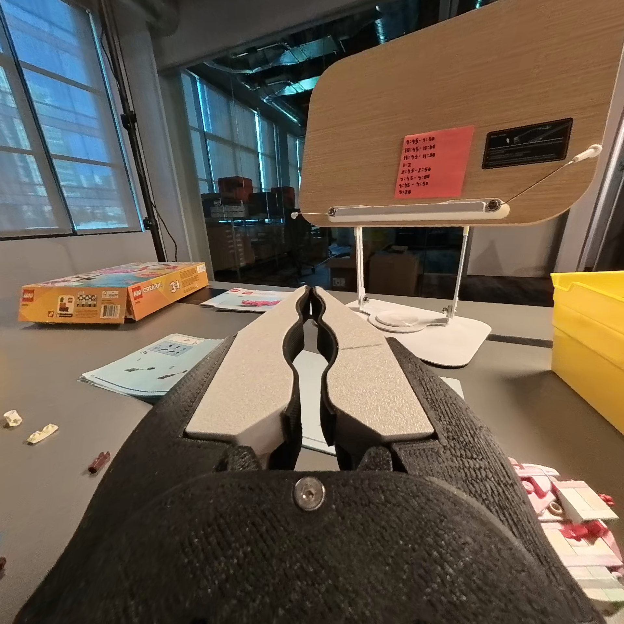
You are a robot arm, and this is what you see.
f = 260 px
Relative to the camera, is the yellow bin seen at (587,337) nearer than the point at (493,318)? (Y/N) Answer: Y
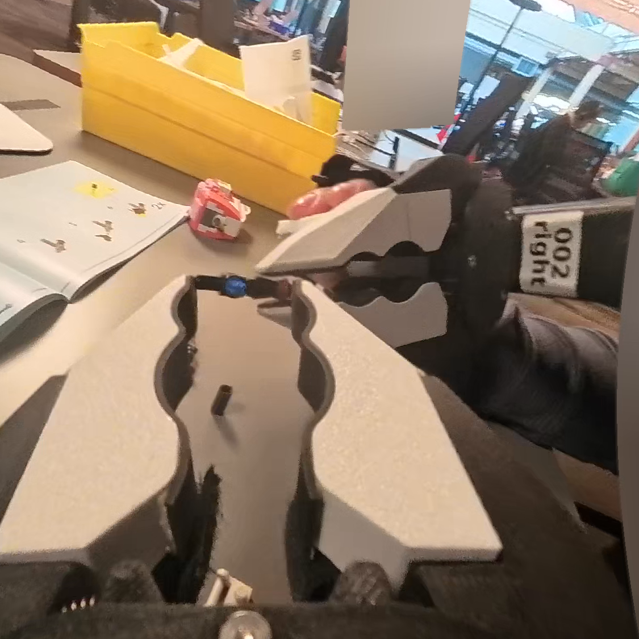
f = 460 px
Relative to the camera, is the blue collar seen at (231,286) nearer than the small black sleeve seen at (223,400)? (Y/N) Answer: Y
